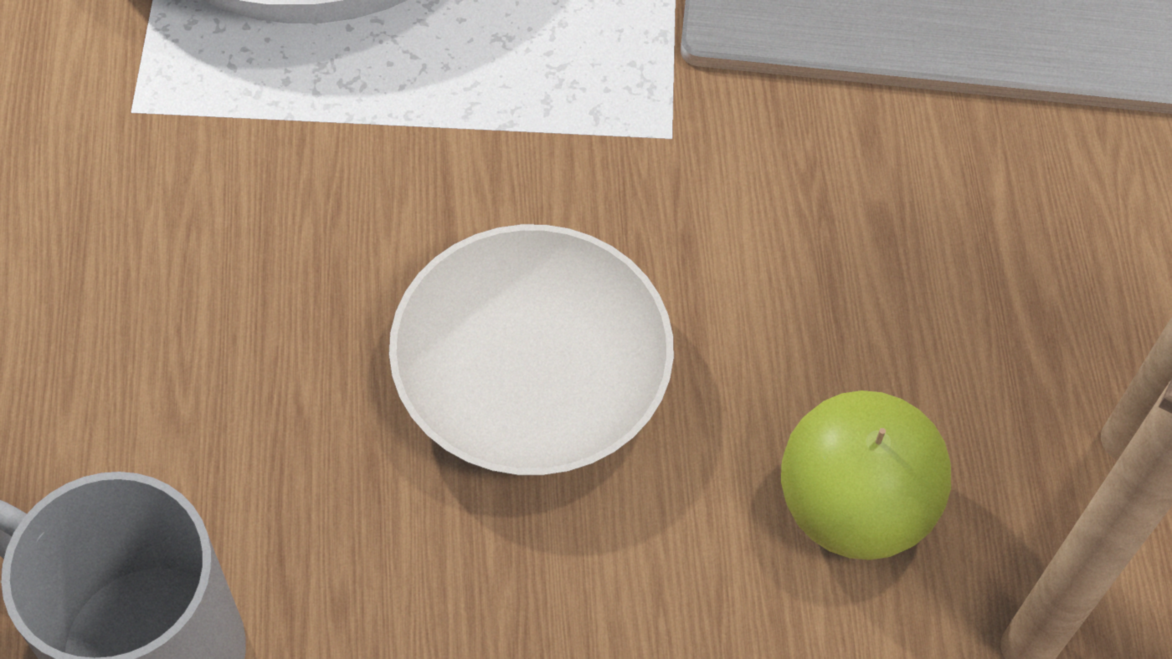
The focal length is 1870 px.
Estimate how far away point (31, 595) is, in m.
0.709
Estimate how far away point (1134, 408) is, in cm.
78.1
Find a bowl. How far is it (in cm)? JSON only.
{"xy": [531, 349], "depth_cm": 83.2}
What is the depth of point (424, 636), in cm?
77.1
